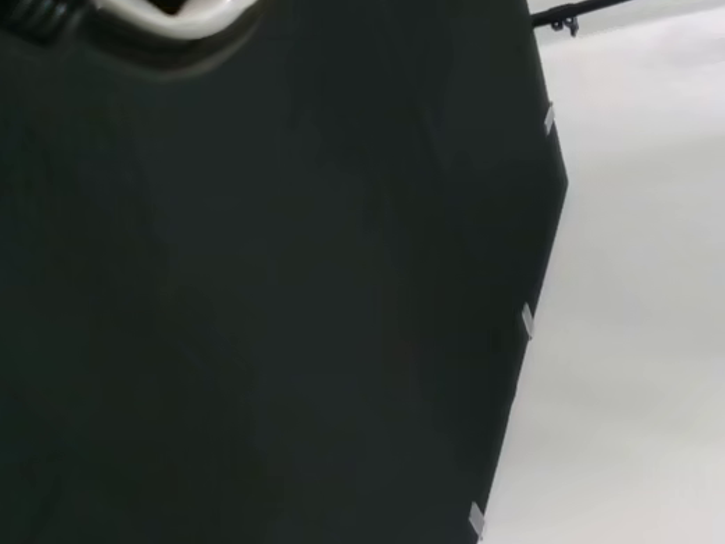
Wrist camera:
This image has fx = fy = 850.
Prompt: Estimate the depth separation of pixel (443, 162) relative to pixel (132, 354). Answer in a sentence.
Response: It's 34.5 cm deeper.

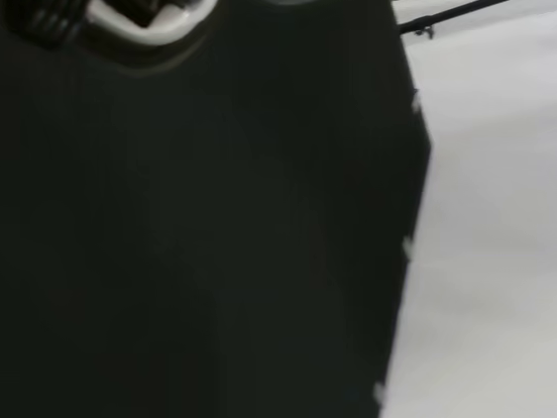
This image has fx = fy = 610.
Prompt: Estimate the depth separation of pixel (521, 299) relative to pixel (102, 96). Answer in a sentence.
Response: It's 46.1 cm deeper.

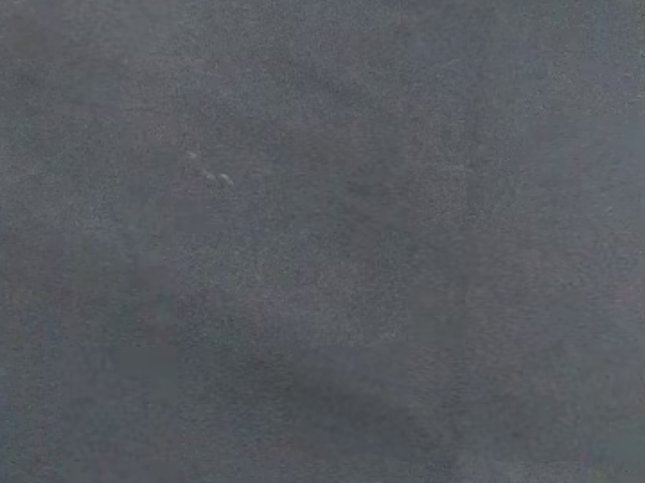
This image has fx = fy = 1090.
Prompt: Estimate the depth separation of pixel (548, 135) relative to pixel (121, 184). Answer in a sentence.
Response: It's 10.9 cm deeper.

